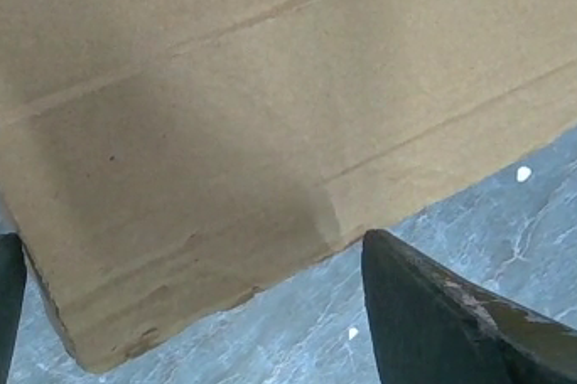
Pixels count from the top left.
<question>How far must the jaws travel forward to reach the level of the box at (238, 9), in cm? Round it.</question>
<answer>around 4 cm</answer>
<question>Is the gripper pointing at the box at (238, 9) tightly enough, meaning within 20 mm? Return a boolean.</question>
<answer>false</answer>
